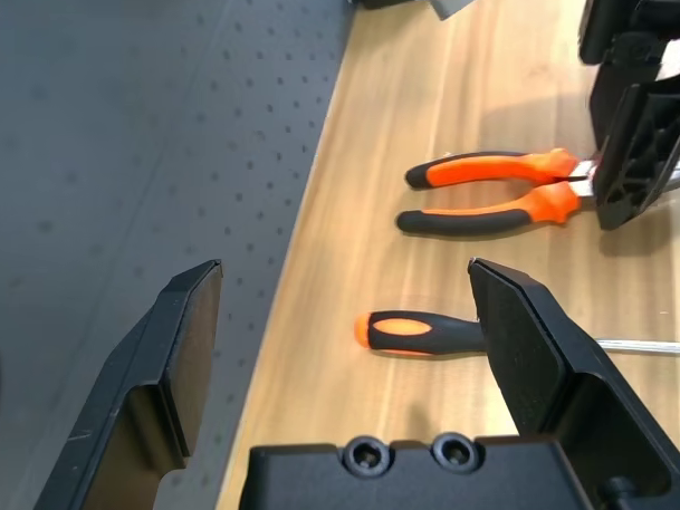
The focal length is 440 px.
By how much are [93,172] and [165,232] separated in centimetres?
4.7

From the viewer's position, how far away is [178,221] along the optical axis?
0.787 feet

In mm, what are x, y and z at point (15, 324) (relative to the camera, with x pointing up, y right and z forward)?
(-29, -136, 181)

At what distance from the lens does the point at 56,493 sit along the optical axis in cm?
6.2

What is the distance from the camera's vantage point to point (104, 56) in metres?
0.20

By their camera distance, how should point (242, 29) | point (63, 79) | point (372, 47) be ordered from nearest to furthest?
point (63, 79) → point (242, 29) → point (372, 47)

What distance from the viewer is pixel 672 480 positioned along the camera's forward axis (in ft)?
0.21

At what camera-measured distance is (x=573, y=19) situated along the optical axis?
12.82 inches

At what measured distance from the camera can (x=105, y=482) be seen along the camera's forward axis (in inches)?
2.65

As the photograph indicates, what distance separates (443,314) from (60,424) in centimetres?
20.6

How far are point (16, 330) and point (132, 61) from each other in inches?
5.30

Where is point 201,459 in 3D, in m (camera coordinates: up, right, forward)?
(-0.123, -0.083, 0.262)

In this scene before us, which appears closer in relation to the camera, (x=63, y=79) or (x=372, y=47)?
(x=63, y=79)

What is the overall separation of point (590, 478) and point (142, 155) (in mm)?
222

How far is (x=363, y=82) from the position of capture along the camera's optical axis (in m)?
0.37

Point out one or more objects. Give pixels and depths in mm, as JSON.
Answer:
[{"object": "pliers", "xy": [513, 218], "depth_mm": 255}, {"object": "screwdriver handle", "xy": [419, 330], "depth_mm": 248}]

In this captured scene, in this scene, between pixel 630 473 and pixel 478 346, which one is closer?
pixel 630 473

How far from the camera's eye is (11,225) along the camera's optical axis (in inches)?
7.02
